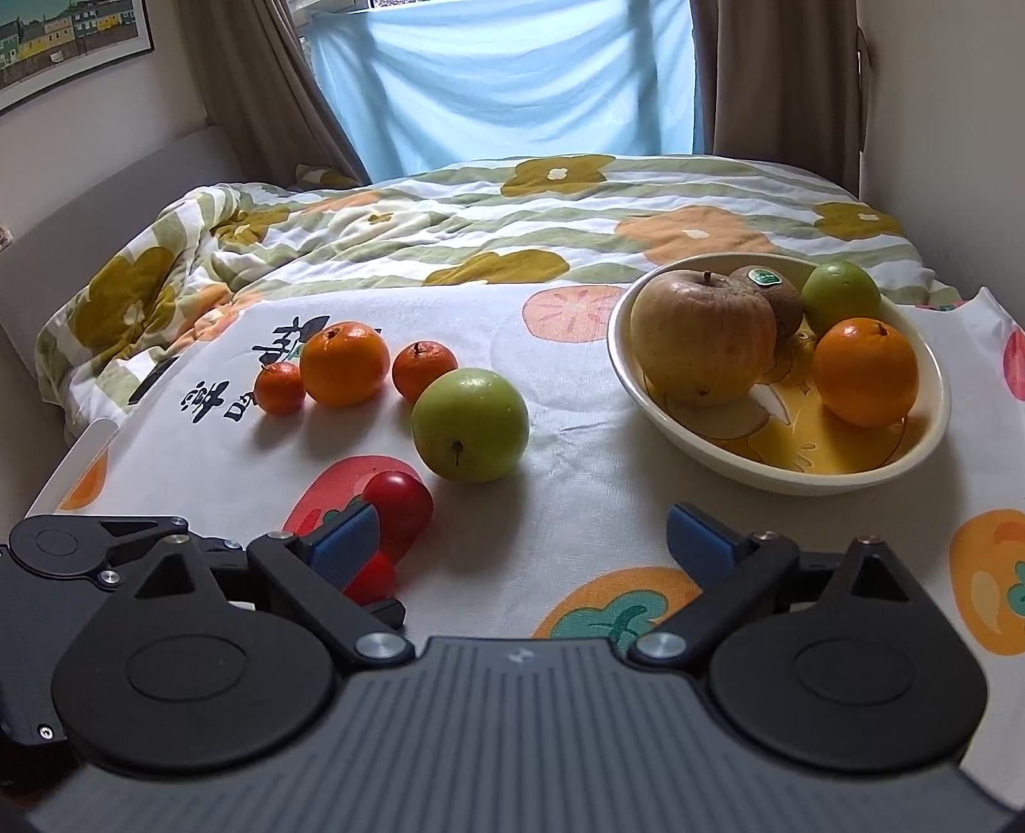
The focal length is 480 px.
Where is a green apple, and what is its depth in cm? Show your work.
Location: (471, 423)
Edges: (412, 425), (528, 425)
Apparent size = 528 - 412 = 116 px
Physical size ≈ 5.4 cm
Distance = focal length × physical size / apparent size = 480 × 5.4 / 116 = 22.3 cm
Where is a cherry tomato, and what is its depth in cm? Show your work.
Location: (403, 504)
Edges: (364, 488), (420, 533)
Apparent size = √((420 - 364)² + (533 - 488)²) = 72 px
Physical size ≈ 3.3 cm
Distance = focal length × physical size / apparent size = 480 × 3.3 / 72 = 22.0 cm
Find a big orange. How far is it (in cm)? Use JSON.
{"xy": [343, 366], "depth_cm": 27.2}
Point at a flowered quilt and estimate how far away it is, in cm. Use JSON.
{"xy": [225, 250], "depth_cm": 101.0}
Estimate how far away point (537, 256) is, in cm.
78.8
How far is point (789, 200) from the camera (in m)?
0.874
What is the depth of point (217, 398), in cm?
32.4
